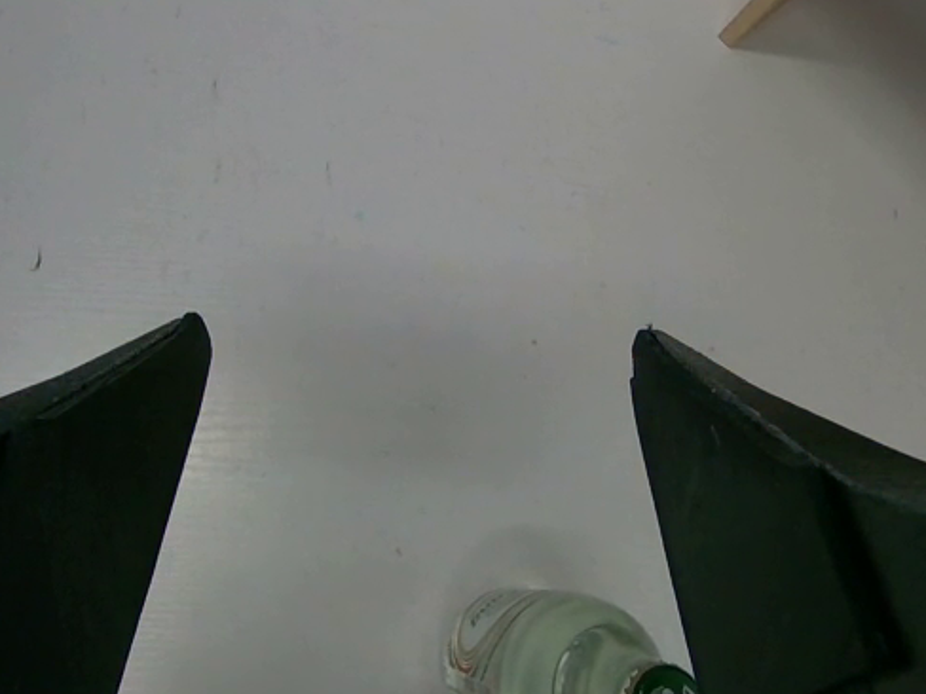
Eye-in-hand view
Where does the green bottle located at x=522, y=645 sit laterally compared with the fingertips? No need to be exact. With respect to the gripper tips, the lateral displacement of the green bottle located at x=522, y=645 is 4 cm to the right.
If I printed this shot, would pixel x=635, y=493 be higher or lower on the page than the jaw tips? In the shot, pixel x=635, y=493 appears lower than the jaw tips.
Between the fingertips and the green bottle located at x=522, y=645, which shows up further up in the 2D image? In the 2D image, the fingertips appear further up.
